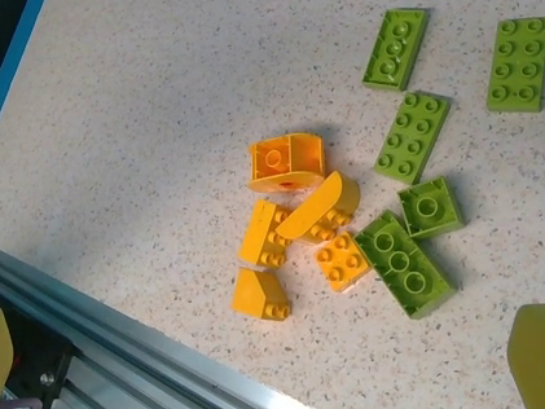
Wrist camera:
Q: To find the green lego plate at (394, 56) in a copy of this photo rotated 180 degrees, should you look on the left or right?
A: left
Q: If the camera had to face away from the lime-green lego at (521, 52), which way would it rotate, right or left?
A: left
Q: Looking at this photo, which side of the orange lego at (288, 163) holds the lime-green lego at (521, 52), left or right?
A: right
Q: The green lego plate at (394, 56) would fall on which page of a book spread, left or right, if the image is printed mirrored?
A: left
